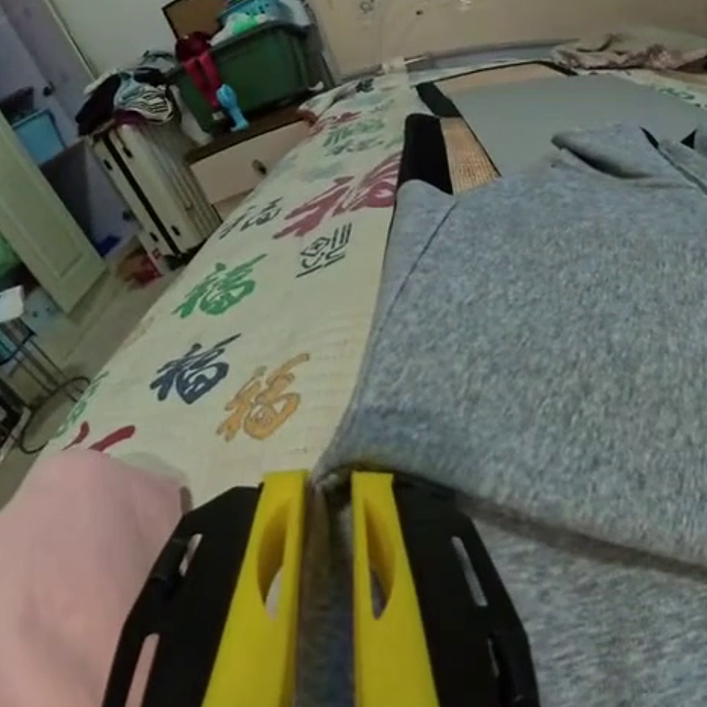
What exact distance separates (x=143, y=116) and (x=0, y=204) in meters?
0.998

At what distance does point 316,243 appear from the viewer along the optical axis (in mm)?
548

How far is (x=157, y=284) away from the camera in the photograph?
2607mm

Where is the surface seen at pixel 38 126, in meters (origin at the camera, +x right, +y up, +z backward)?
(-2.044, 1.703, -2.293)

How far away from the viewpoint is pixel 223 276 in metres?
0.605

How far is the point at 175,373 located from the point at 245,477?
0.198m

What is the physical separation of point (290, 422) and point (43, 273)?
280.1 cm

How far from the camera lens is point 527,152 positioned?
0.621m

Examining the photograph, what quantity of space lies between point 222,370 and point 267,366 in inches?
2.29

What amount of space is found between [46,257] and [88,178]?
85.1 centimetres

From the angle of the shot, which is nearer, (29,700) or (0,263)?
(29,700)

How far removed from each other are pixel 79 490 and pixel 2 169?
289.1 centimetres

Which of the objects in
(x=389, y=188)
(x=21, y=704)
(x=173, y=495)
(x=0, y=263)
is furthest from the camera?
(x=0, y=263)

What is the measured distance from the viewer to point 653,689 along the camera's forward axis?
9.4 cm

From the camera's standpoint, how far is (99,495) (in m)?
0.225

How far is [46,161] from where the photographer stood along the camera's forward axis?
240.3cm

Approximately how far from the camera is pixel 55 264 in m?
2.391

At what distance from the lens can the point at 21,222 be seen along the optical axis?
2136mm

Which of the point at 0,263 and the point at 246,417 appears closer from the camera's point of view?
the point at 246,417

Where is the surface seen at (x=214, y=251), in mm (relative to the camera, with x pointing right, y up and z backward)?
(-236, 185, -726)

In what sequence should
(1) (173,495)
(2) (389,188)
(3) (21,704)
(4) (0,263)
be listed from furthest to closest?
(4) (0,263), (2) (389,188), (1) (173,495), (3) (21,704)

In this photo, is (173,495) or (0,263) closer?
(173,495)

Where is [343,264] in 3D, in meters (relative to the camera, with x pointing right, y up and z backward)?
(-0.010, 0.096, -0.465)
